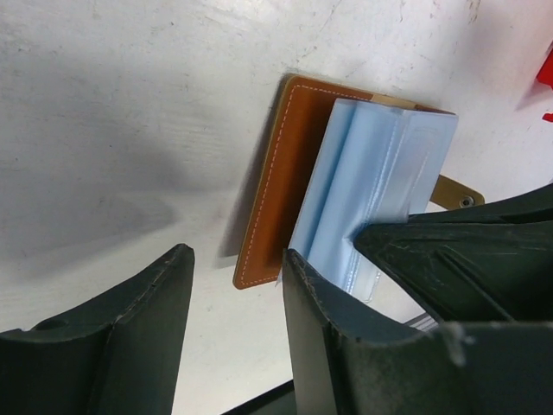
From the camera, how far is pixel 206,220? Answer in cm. 17.1 centimeters
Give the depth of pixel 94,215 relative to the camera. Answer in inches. 5.2 inches
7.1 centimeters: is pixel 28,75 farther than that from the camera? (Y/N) Y
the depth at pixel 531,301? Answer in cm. 16.9 centimeters
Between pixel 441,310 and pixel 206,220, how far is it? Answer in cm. 11.8 centimeters
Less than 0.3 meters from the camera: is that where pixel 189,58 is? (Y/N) Y
